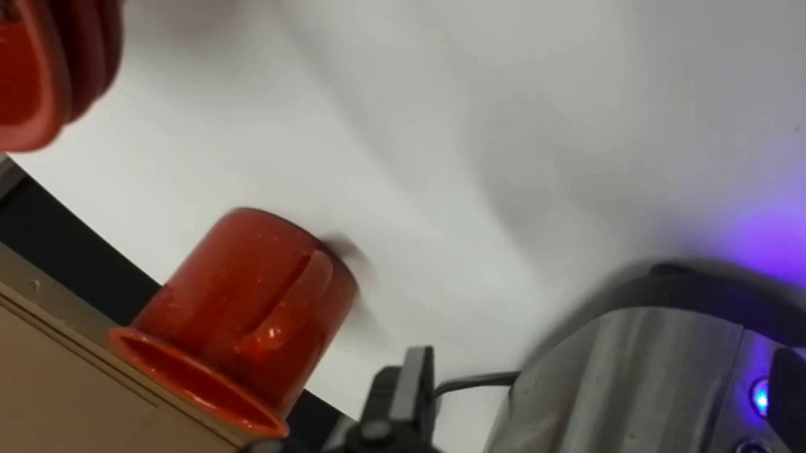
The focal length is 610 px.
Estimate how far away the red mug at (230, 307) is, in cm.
27.1
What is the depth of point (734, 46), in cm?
13.6
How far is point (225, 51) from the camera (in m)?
0.211
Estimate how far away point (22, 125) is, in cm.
15.7
